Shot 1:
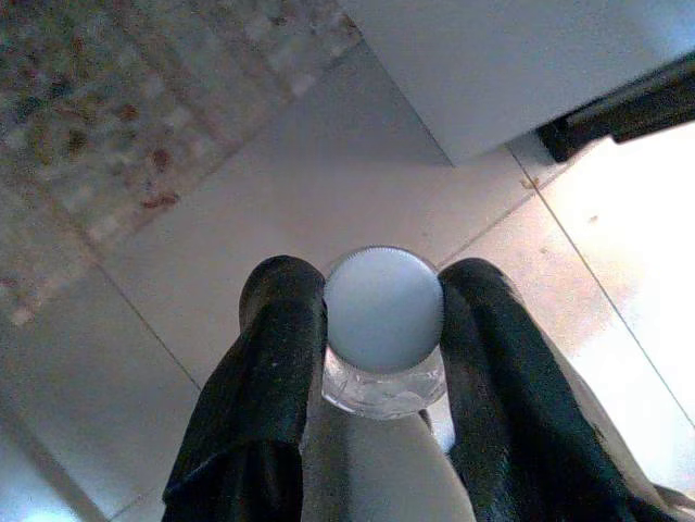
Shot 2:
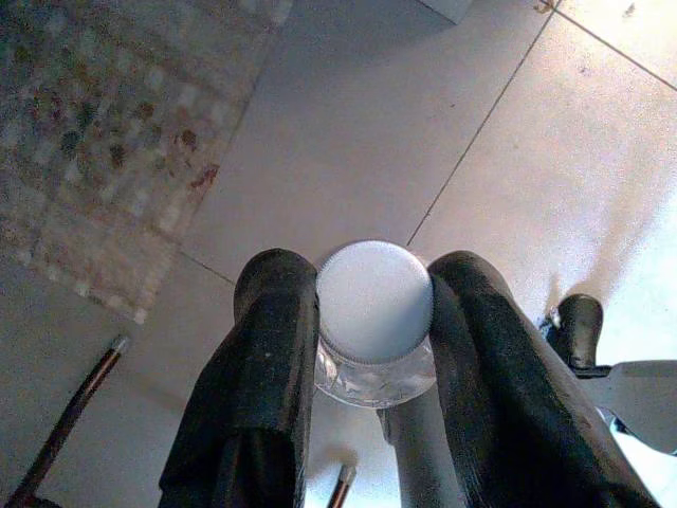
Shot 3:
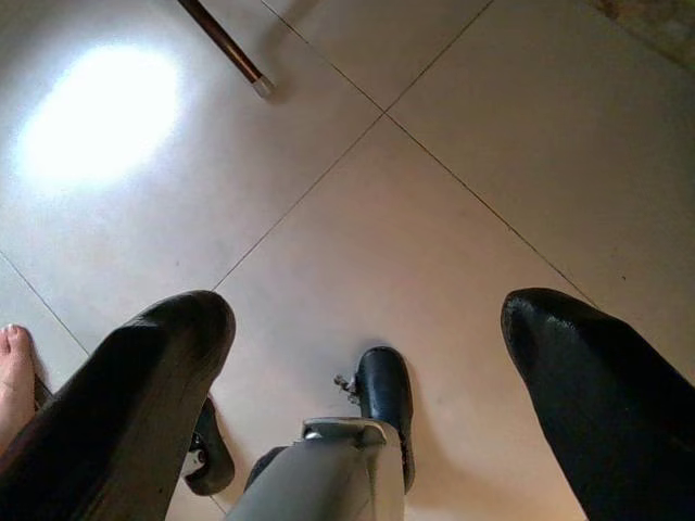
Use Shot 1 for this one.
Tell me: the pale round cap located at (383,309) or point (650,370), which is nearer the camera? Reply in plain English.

The pale round cap located at (383,309) is in front.

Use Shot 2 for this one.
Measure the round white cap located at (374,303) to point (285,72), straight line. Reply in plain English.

Close to 23.4 in.

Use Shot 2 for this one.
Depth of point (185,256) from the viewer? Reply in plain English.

Somewhere near 26.2 in.

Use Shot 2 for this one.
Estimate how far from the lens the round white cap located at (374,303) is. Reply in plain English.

Roughly 3.7 in.

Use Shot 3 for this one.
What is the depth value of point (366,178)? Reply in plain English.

24.8 in from the camera.

